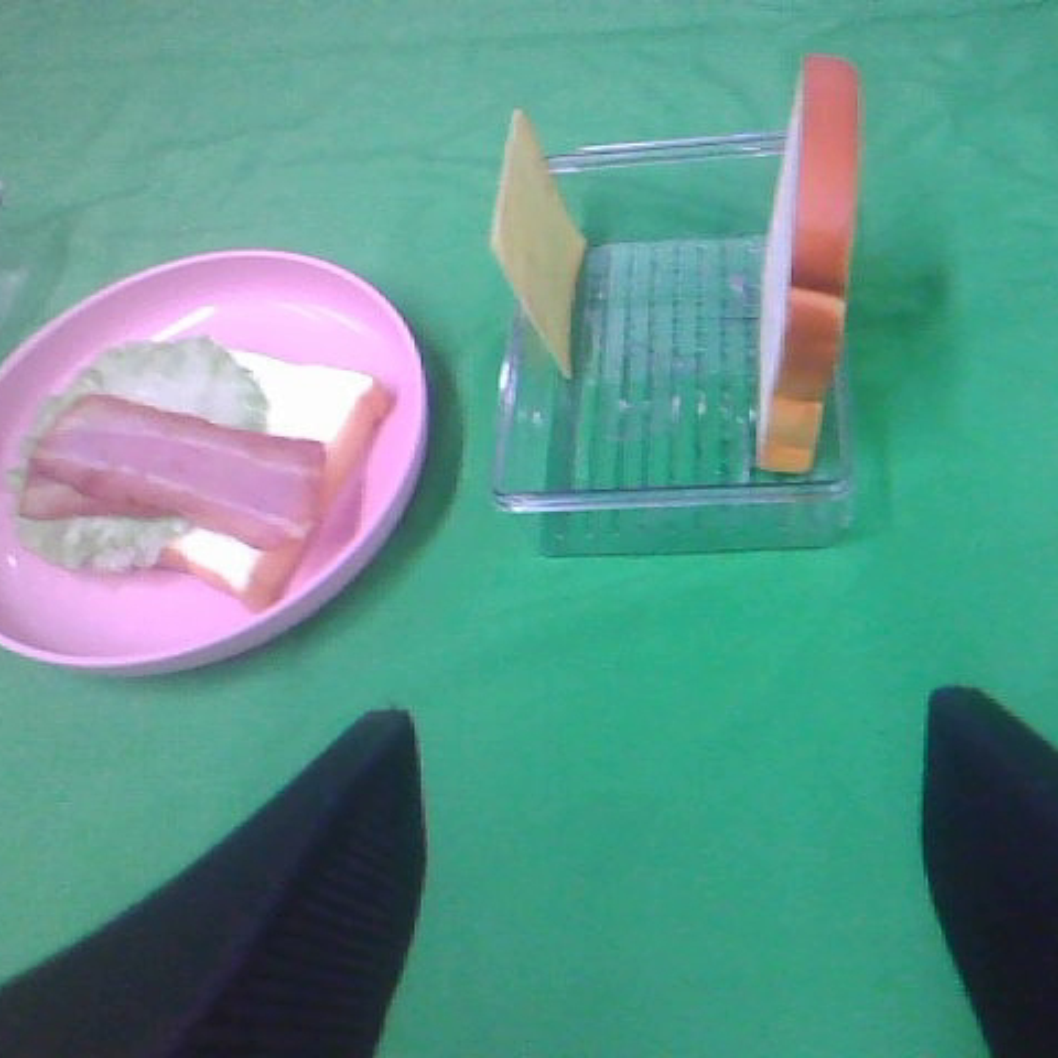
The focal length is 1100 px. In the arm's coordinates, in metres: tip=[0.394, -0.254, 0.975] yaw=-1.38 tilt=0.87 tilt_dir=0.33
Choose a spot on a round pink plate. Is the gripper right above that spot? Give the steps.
Round pink plate: at (289, 307)
Spot straight below the gripper: (769, 971)
Error right in the picture ≈ -0.208 m
Error up in the picture ≈ 0.289 m
Picture right, in the arm's axes = (cos(yaw), sin(yaw)) = (cos(-1.38), sin(-1.38)) = (0.190, -0.982)
Picture up, in the arm's axes = (-sin(yaw), cos(yaw)) = (0.982, 0.190)
Move = error right × picture right + error up × picture up = -0.208 × (0.190, -0.982) + 0.289 × (0.982, 0.190) = (0.244, 0.259) m
Target = tip + move = (0.394, -0.254) + (0.244, 0.259) = (0.638, 0.005) m
Length of the move = √(0.244² + 0.259²) = 0.356 m
Lined up (within 0.02 m)? 0.356 ≥ 0.02, so no
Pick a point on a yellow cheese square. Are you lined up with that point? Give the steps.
Yellow cheese square: at (538, 247)
Spot straight below the gripper: (769, 971)
Error right in the picture ≈ -0.082 m
Error up in the picture ≈ 0.285 m
Picture right, in the arm's axes = (cos(yaw), sin(yaw)) = (cos(-1.38), sin(-1.38)) = (0.190, -0.982)
Picture up, in the arm's axes = (-sin(yaw), cos(yaw)) = (0.982, 0.190)
Move = error right × picture right + error up × picture up = -0.082 × (0.190, -0.982) + 0.285 × (0.982, 0.190) = (0.264, 0.135) m
Target = tip + move = (0.394, -0.254) + (0.264, 0.135) = (0.658, -0.119) m
Length of the move = √(0.264² + 0.135²) = 0.297 m
Lined up (within 0.02 m)? 0.297 ≥ 0.02, so no
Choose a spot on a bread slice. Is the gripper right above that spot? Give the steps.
Bread slice: at (814, 208)
Spot straight below the gripper: (769, 971)
Error right in the picture ≈ 0.030 m
Error up in the picture ≈ 0.208 m
Picture right, in the arm's axes = (cos(yaw), sin(yaw)) = (cos(-1.38), sin(-1.38)) = (0.190, -0.982)
Picture up, in the arm's axes = (-sin(yaw), cos(yaw)) = (0.982, 0.190)
Move = error right × picture right + error up × picture up = 0.030 × (0.190, -0.982) + 0.208 × (0.982, 0.190) = (0.210, 0.010) m
Target = tip + move = (0.394, -0.254) + (0.210, 0.010) = (0.604, -0.244) m
Length of the move = √(0.210² + 0.010²) = 0.210 m
Lined up (within 0.02 m)? 0.210 ≥ 0.02, so no
